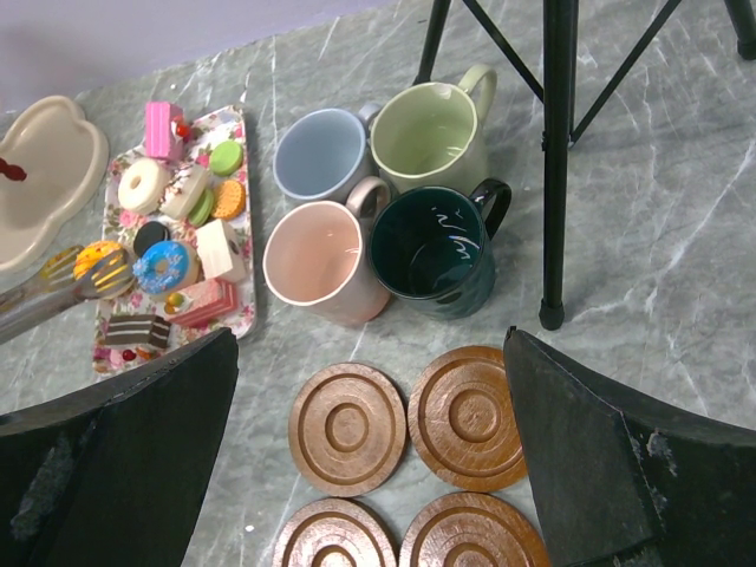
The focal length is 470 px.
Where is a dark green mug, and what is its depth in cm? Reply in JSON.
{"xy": [431, 256], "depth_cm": 40.4}
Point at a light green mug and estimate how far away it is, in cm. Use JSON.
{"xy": [427, 136], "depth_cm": 40.8}
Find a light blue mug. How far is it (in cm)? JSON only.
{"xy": [324, 158], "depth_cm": 41.4}
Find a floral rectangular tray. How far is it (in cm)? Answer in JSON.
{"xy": [221, 124], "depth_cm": 57.5}
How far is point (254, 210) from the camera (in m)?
0.517
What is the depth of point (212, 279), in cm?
46.1
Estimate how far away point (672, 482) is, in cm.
6.0
